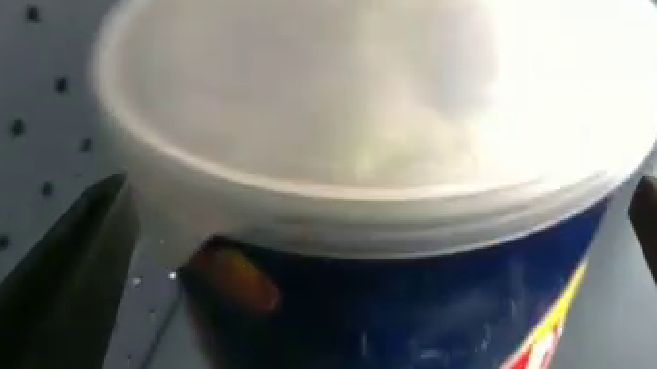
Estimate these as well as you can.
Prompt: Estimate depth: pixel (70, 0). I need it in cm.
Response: 22.3cm.

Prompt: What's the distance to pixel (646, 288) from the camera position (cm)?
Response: 28.8cm.

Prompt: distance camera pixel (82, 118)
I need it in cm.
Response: 23.3cm.

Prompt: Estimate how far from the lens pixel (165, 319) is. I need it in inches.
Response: 11.5in.

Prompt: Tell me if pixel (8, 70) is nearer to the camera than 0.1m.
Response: No.

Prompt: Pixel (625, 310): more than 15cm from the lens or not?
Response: Yes.

